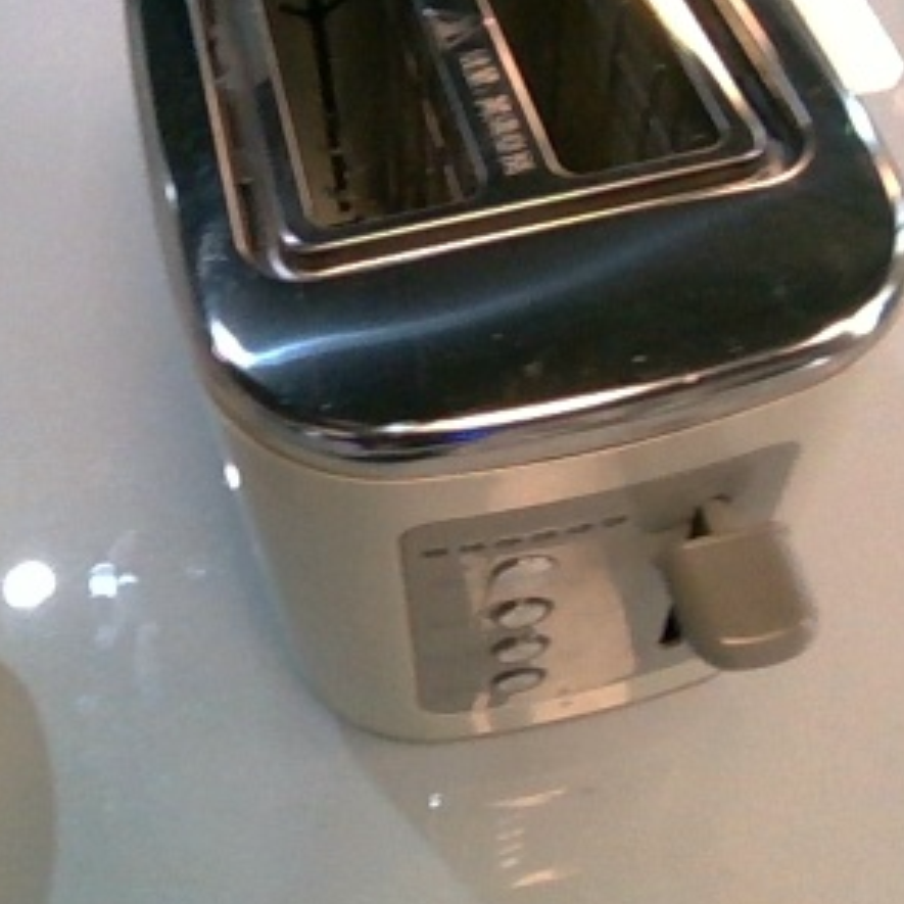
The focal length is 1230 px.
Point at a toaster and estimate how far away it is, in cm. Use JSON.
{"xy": [534, 225], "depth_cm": 24.4}
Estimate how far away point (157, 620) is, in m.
0.409
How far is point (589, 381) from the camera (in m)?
0.222
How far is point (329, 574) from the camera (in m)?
0.272
